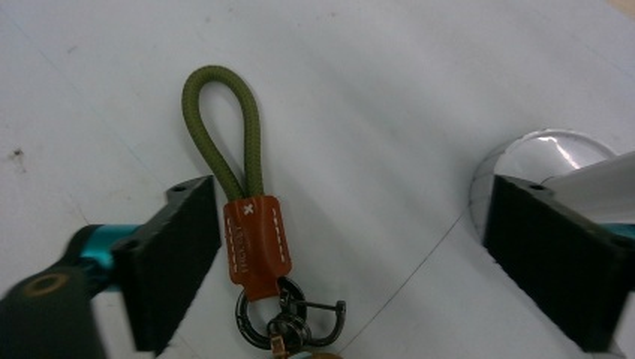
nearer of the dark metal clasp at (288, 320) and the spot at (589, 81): the dark metal clasp at (288, 320)
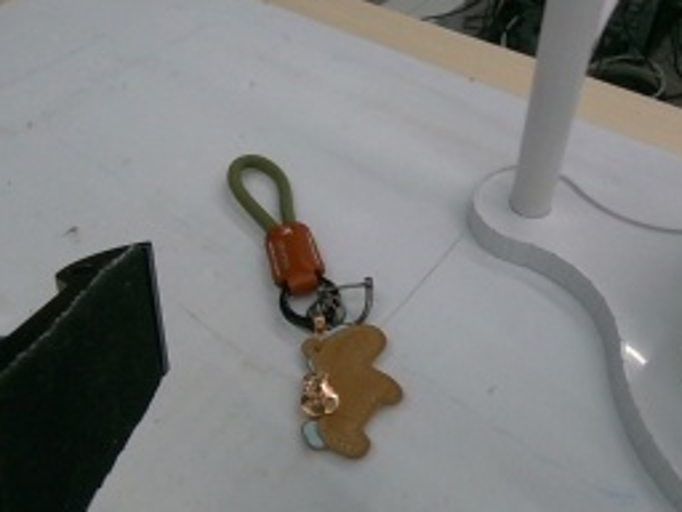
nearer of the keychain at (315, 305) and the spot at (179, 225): the keychain at (315, 305)
